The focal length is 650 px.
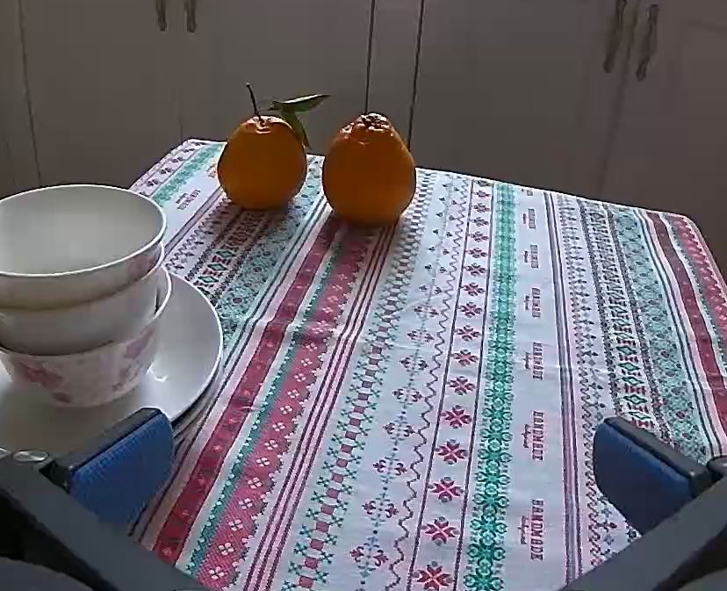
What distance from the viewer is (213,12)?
3.644 ft

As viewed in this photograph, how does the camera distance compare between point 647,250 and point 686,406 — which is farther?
point 647,250

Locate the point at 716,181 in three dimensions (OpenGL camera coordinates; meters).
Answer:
(0.697, 0.221, -1.148)

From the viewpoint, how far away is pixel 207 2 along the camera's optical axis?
1.100 m

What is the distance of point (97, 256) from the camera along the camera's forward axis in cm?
34.5

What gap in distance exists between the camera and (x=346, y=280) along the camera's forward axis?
1.617 ft

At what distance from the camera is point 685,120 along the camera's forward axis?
3.595ft

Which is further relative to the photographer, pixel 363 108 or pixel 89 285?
pixel 363 108

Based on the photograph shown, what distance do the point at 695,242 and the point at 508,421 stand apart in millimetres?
347

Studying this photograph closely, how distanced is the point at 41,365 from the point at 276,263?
24.5 centimetres

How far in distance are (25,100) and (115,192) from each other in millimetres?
1146

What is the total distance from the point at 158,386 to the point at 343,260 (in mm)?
211

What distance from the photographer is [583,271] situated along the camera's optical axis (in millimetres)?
533

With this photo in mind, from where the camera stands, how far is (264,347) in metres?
0.423

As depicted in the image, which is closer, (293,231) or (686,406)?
(686,406)

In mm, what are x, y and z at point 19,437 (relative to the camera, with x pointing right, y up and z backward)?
(-190, -80, -321)

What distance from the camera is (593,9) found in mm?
1016
